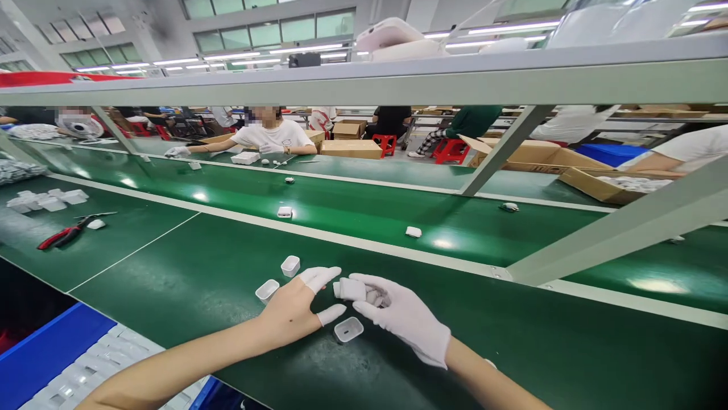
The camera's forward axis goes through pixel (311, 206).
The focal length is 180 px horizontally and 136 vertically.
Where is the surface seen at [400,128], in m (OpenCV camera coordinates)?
(1.328, -1.537, 2.692)

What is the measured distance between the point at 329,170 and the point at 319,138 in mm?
924

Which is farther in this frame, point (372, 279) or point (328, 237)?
point (328, 237)

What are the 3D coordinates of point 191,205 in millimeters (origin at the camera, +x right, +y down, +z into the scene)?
(-455, -4, 690)

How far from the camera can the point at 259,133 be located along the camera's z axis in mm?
1224

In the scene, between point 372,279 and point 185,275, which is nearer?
point 372,279

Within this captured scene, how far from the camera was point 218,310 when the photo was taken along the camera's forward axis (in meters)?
0.340

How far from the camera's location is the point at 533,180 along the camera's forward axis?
0.848m

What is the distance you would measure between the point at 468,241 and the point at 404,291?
388mm

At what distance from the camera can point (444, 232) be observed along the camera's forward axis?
0.524m

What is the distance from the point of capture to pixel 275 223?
1.859ft

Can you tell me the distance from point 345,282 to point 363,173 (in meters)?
0.786

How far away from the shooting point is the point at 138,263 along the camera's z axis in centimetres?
45.1

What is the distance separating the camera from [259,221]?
0.577 metres

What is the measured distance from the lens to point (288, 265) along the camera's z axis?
38.3 centimetres

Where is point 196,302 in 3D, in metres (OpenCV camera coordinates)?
(-0.224, 0.249, 0.354)

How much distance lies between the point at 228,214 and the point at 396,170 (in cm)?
89.0

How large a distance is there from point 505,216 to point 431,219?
270mm

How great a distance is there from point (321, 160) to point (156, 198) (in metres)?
0.832

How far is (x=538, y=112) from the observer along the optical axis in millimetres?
477
